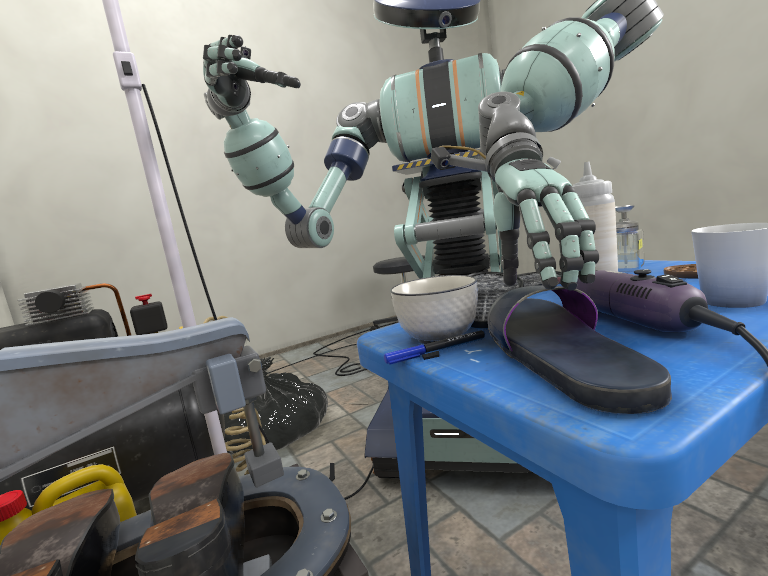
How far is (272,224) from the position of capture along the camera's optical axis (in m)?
2.145

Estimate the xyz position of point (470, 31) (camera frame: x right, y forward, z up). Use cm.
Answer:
(59.3, 270.3, 175.8)

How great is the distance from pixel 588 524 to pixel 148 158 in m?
0.849

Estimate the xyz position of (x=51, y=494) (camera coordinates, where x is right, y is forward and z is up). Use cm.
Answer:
(-52.8, 62.6, -32.8)

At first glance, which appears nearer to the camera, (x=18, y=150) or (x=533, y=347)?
(x=533, y=347)

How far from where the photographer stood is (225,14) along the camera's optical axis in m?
1.951

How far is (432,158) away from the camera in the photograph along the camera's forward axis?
1.686 feet

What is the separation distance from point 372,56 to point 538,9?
108.9cm

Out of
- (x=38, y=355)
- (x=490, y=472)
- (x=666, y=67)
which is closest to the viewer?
(x=38, y=355)

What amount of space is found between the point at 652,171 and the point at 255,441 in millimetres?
2413

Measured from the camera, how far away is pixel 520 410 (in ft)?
0.957

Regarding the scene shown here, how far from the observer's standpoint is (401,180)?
252.5 centimetres

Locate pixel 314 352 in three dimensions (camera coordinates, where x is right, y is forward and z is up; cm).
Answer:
(-37.0, 210.0, -34.4)

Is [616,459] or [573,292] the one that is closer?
[616,459]

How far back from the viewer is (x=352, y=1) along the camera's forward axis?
89.34 inches

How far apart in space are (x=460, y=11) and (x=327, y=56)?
154.0 cm

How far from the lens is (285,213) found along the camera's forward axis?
87.9cm

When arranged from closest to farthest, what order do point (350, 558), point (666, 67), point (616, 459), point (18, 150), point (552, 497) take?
point (616, 459) < point (350, 558) < point (552, 497) < point (18, 150) < point (666, 67)

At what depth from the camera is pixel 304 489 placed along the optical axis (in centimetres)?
50.5

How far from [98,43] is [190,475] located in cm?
206.0

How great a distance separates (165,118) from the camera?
1.860m

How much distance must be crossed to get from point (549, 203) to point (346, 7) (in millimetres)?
2454
